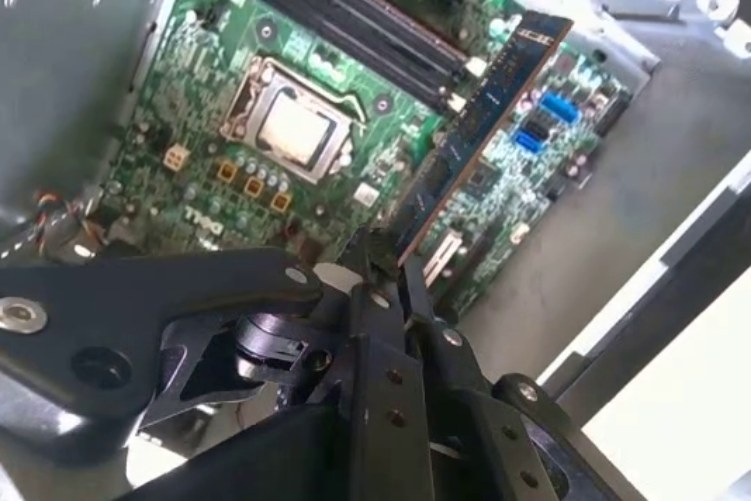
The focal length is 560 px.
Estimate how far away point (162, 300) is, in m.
0.085
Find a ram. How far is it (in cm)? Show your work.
Pixel: (490, 109)
Edges: (397, 243), (550, 16)
Size in pixels = √((550 - 397)² + (243 - 16)²) = 274 px
True size ≈ 7.0 cm
Distance from the camera = focal length × true size / size in pixels = 560 × 7.0 / 274 = 14.3 cm
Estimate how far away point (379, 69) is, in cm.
30.9
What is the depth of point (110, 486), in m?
0.067
